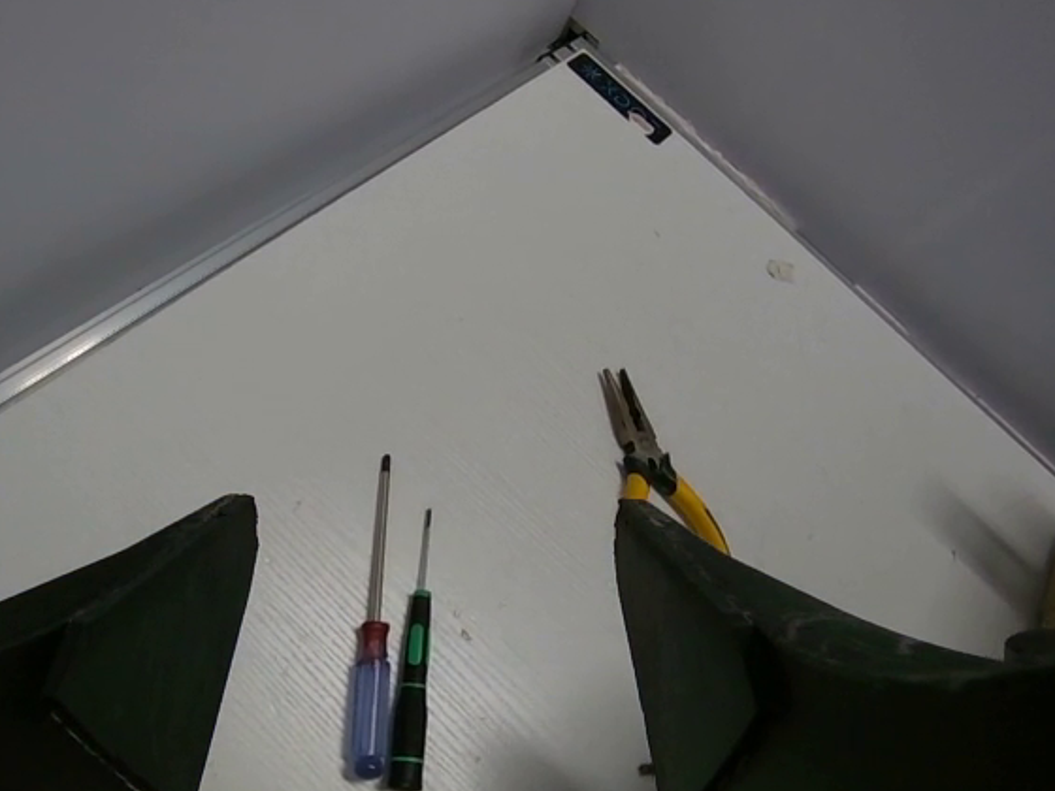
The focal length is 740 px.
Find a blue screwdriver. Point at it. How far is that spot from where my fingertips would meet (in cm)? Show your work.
Where the fingertips would meet: at (432, 514), depth ≈ 14.9 cm
Blue screwdriver: at (370, 714), depth ≈ 35.7 cm
Ahead = object depth - fingertip depth = 35.7 - 14.9 = 20.8 cm
Right of the fingertips ≈ -3.8 cm
Down from the fingertips ≈ 12.1 cm
Straight-line distance = sqrt(ahead^2 + right^2 + down^2) = sqrt(20.8^2 + (-3.8)^2 + 12.1^2) = 24.4 cm
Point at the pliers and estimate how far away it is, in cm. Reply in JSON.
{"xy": [647, 466], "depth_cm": 48.1}
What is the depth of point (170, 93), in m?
0.363
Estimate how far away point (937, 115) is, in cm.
57.8
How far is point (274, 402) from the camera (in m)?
0.423
